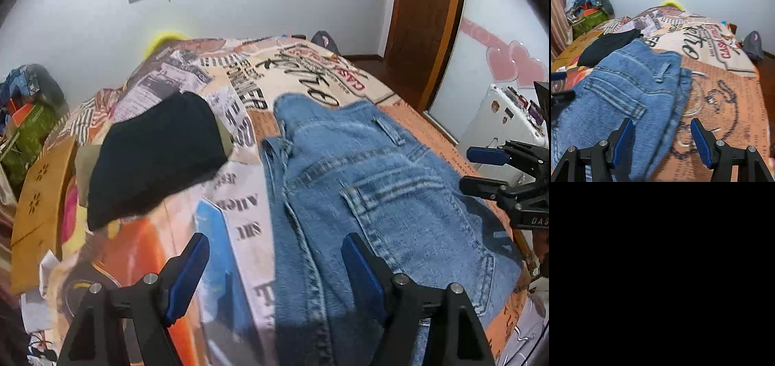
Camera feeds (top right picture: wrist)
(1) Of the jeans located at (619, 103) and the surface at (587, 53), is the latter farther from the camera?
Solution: Yes.
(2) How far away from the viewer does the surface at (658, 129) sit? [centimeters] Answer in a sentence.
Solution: From the viewpoint of this photo, the surface at (658, 129) is 12 cm away.
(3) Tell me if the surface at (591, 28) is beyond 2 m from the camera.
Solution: No.
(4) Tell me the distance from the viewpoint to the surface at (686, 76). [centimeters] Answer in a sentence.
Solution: The distance between the lens and the surface at (686, 76) is 22 cm.
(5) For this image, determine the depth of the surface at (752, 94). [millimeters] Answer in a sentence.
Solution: The surface at (752, 94) sits 257 mm from the camera.
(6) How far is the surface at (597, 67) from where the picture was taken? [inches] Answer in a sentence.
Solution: From the viewpoint of this photo, the surface at (597, 67) is 7 in away.
